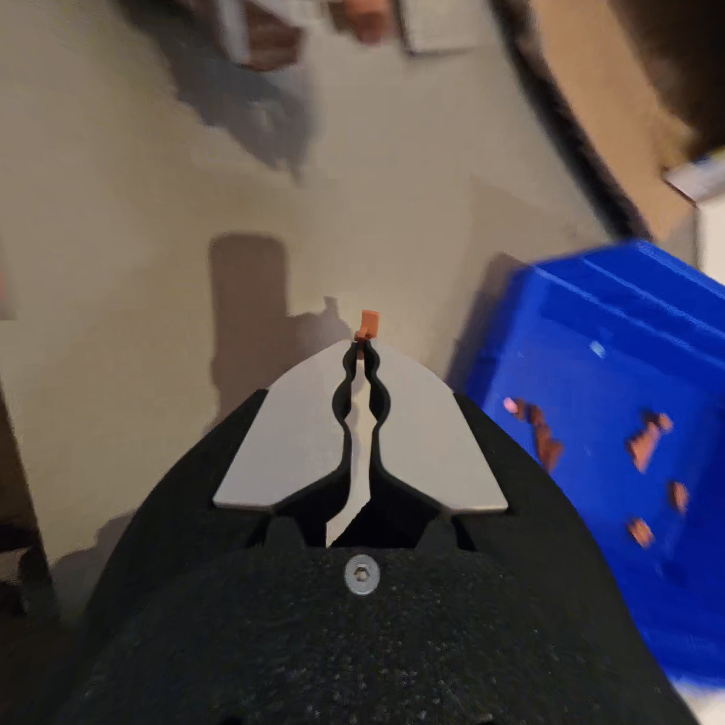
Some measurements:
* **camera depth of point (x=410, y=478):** 7.0 cm.
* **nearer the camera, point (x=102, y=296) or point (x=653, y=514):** Point (x=102, y=296).
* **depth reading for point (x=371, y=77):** 21.5 cm.
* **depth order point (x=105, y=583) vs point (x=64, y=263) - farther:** Point (x=64, y=263).
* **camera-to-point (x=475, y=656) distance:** 4.2 cm.
